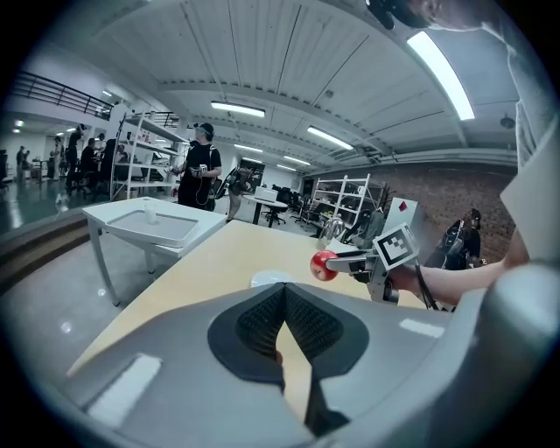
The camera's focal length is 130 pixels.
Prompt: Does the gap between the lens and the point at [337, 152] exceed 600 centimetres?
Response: no

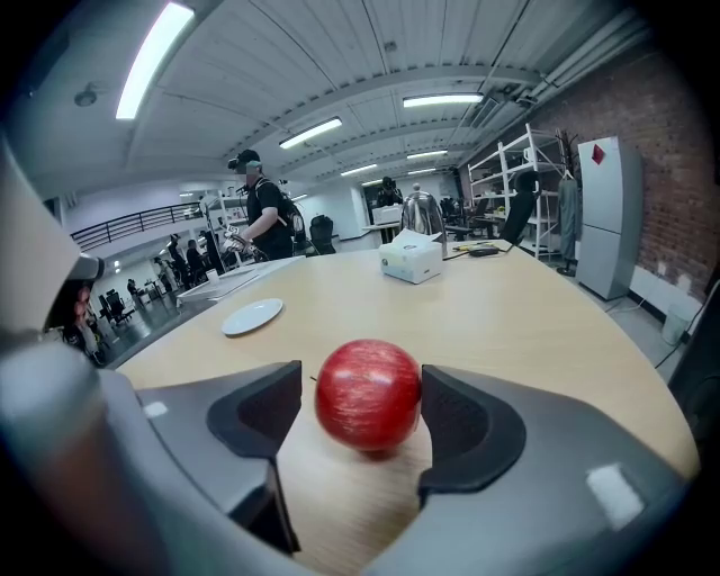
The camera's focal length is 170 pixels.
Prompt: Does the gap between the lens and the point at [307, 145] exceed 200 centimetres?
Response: yes

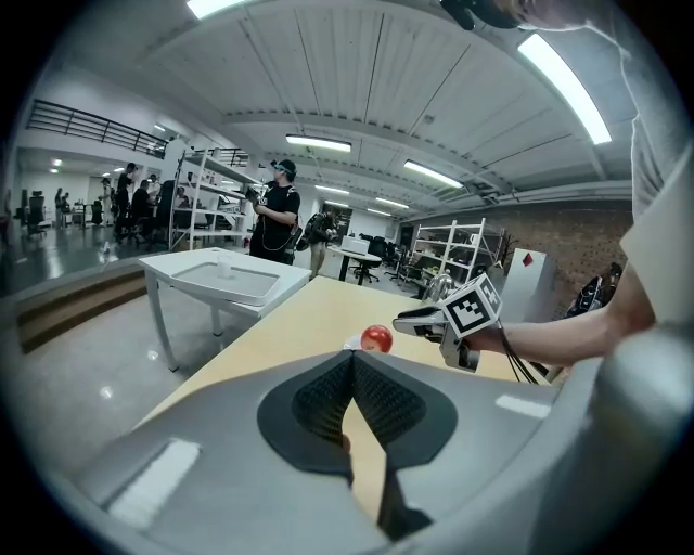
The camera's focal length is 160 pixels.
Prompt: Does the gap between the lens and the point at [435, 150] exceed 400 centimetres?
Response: no

